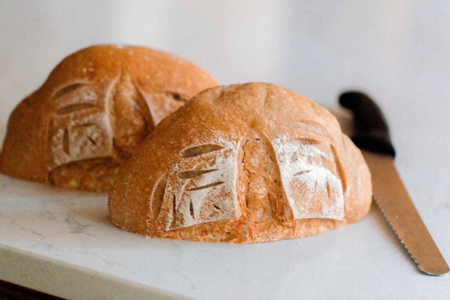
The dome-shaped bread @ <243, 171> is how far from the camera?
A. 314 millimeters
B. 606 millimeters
B
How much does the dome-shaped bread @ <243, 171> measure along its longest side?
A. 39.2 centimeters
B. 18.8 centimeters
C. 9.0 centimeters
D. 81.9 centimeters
B
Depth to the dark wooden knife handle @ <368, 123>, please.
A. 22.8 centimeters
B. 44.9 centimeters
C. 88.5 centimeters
C
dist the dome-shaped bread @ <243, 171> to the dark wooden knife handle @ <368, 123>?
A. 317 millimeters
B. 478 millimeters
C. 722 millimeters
A
